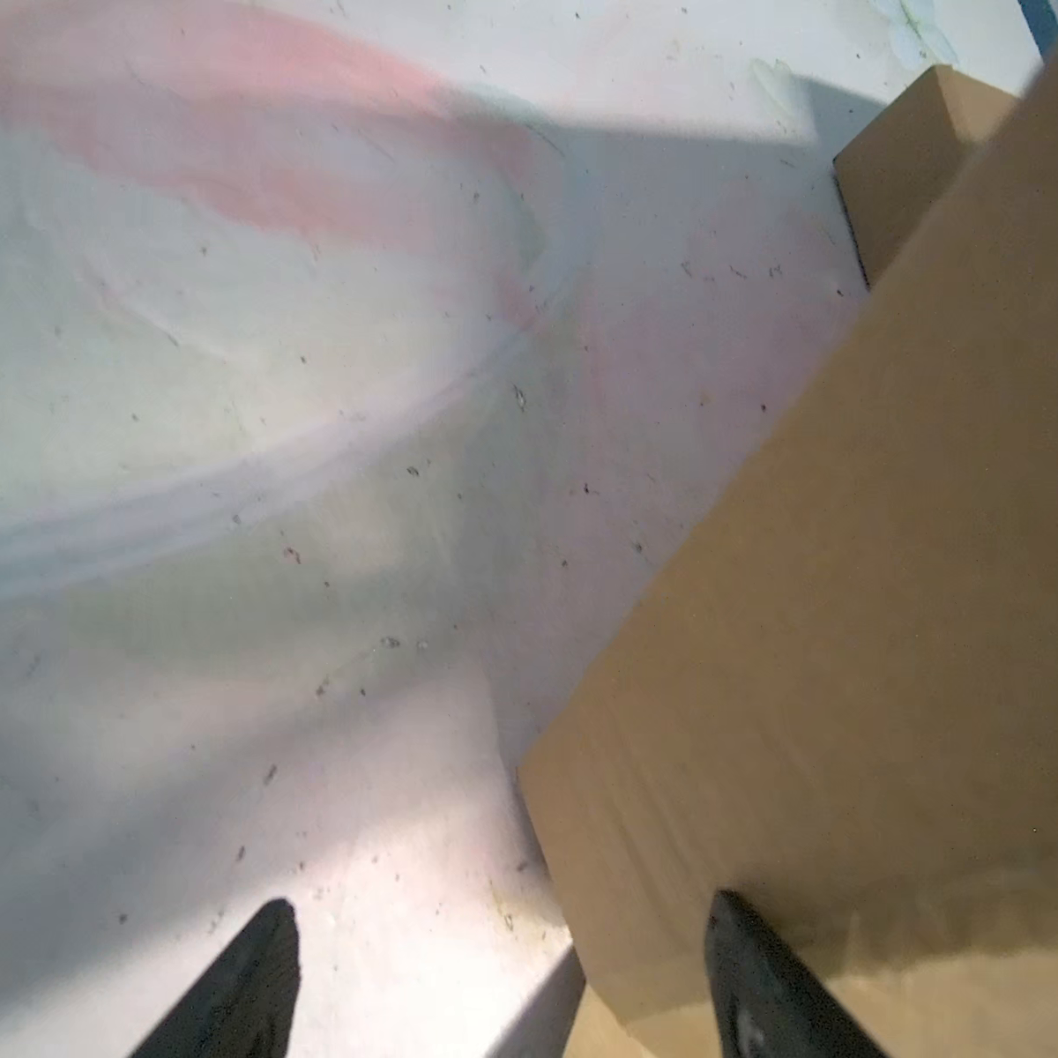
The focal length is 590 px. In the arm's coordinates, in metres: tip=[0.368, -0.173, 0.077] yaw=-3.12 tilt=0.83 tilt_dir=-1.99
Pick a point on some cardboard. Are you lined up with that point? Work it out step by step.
Cardboard: pixel (899, 163)
Spot straight below the gripper: (379, 857)
Gap right in the image ≈ 0.230 m
Gap up in the image ≈ 0.281 m
Image right, in the arm's axes = (cos(yaw), sin(yaw)) = (cos(-3.12), sin(-3.12)) = (-1.000, -0.022)
Image up, in the arm's axes = (-sin(yaw), cos(yaw)) = (0.022, -1.000)
Move = gap right * image right + gap up * image up = 0.230 * (-1.000, -0.022) + 0.281 * (0.022, -1.000) = (-0.224, -0.286) m
Target = tip + move = (0.368, -0.173) + (-0.224, -0.286) = (0.144, -0.459) m
Length of the move = sqrt((-0.224)^2 + (-0.286)^2) = 0.363 m
Lined up (within 0.02 m)? 0.363 >= 0.02, so no
